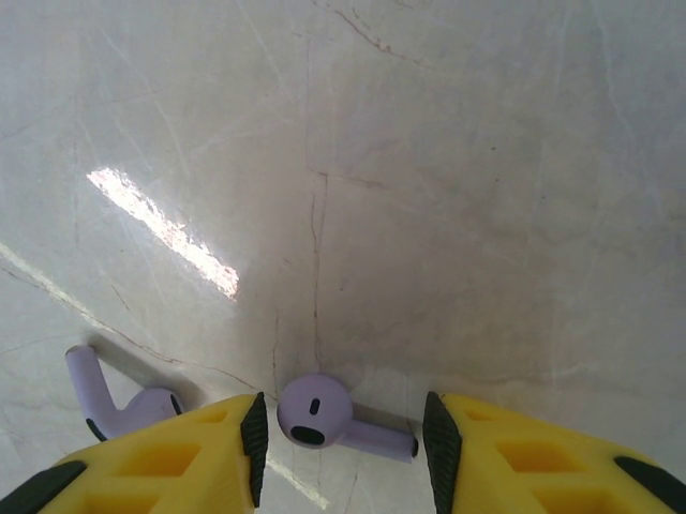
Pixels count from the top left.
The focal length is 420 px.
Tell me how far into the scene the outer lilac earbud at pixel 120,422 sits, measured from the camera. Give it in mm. 94 mm
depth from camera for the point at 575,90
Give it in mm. 67 mm
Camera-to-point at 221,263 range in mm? 89 mm
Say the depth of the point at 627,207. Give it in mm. 72 mm
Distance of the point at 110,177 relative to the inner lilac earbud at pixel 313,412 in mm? 63 mm
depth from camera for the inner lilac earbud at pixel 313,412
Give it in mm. 83 mm
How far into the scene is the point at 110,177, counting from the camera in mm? 86 mm
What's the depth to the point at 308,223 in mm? 82 mm
